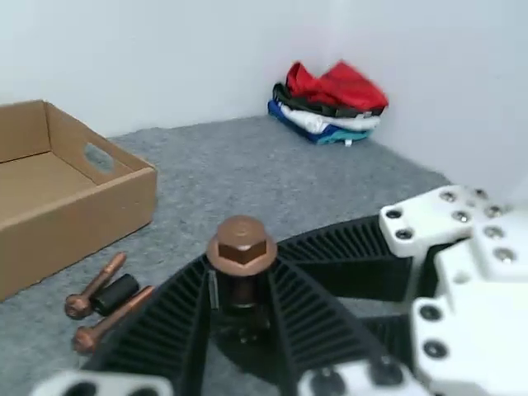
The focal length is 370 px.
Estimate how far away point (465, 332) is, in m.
0.096
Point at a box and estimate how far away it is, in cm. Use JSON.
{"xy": [74, 208], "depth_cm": 29.2}
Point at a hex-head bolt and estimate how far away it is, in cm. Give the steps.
Position in the image: (241, 251)
Edge pixels: (213, 266), (265, 231)
Span in the image = √((265 - 213)² + (266 - 231)²) = 63 px
Physical span ≈ 1.9 cm
Distance from the camera = focal length · physical span / span in the image = 370 · 1.9 / 63 = 11.2 cm
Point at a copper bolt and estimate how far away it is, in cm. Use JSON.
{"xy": [77, 307], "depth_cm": 27.5}
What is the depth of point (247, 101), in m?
0.682
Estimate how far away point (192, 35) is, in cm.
53.9
